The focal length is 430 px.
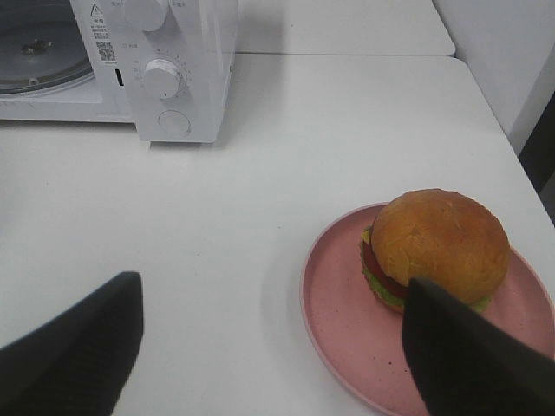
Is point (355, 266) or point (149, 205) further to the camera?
point (149, 205)

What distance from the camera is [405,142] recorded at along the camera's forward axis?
1.777 feet

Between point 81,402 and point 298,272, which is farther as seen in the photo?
point 298,272

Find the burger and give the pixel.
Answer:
(437, 247)

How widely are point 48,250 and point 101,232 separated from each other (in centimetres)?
5.0

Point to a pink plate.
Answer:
(347, 321)

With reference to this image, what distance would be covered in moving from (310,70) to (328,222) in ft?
0.985

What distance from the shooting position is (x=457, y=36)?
714 millimetres

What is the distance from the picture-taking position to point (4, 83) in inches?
21.02

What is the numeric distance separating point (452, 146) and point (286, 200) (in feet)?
0.736

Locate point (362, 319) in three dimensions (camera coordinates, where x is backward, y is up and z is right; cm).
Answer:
(-36.4, -10.7, 7.1)

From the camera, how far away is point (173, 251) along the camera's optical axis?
0.425 meters

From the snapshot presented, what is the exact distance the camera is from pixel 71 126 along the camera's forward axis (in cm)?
55.9

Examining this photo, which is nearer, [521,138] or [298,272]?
[298,272]

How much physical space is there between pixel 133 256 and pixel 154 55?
0.664 ft

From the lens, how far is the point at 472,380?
0.302 ft

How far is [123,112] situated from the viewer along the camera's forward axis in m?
0.495

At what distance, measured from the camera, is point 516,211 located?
0.462m

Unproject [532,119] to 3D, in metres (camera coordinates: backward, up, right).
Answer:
(-0.540, 0.090, 0.314)
